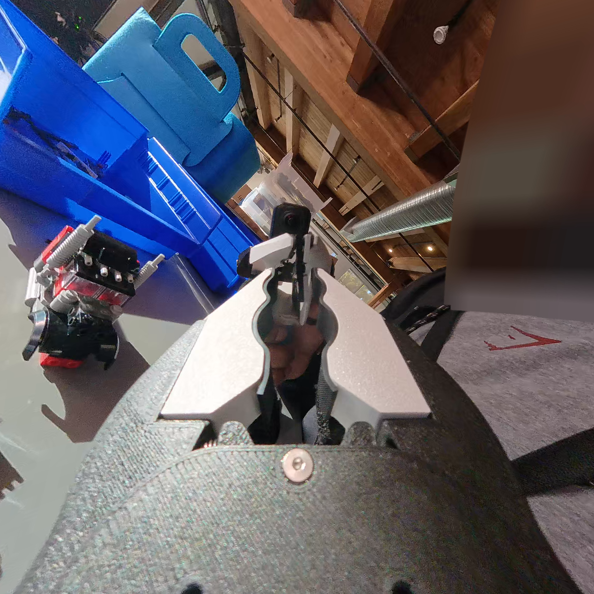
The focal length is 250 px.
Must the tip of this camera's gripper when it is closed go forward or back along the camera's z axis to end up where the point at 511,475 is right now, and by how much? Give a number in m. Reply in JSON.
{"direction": "back", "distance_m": 0.100}

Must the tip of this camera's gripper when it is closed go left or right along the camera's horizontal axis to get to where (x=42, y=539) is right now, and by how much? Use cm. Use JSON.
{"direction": "left", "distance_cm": 9.0}

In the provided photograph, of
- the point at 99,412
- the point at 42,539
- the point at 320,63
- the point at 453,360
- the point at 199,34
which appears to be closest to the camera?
the point at 42,539

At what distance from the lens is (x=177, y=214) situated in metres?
0.376

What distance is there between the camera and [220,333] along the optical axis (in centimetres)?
8.8

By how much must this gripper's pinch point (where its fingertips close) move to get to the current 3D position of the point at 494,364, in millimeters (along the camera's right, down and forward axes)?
(145, 66, 31)

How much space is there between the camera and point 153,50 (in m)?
0.497

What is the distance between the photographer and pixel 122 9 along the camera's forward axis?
3.314 m

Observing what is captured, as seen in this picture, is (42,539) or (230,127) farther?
(230,127)

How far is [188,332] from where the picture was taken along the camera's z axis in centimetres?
8.9

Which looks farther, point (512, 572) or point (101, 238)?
point (101, 238)

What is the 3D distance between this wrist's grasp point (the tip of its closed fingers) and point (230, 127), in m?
0.535

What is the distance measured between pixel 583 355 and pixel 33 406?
0.305m

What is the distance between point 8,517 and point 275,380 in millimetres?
160

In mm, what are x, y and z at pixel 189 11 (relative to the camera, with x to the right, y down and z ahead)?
(-1725, -4592, 4010)

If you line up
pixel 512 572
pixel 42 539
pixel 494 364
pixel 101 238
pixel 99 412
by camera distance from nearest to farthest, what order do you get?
pixel 512 572
pixel 42 539
pixel 99 412
pixel 101 238
pixel 494 364

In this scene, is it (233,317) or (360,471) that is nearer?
(360,471)

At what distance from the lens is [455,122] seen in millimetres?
2570

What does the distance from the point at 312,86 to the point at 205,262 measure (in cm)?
413.4

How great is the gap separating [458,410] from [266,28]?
188.39 inches

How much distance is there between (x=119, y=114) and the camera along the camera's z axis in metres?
0.416

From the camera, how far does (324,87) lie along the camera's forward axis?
339.4 centimetres

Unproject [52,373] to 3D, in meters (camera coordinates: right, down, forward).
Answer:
(-0.128, 0.040, 0.131)

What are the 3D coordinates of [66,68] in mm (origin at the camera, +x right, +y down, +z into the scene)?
(-323, -320, 350)

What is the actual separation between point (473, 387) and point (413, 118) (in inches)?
170.69

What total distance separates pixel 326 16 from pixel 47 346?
4.858 metres

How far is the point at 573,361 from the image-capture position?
0.515 ft
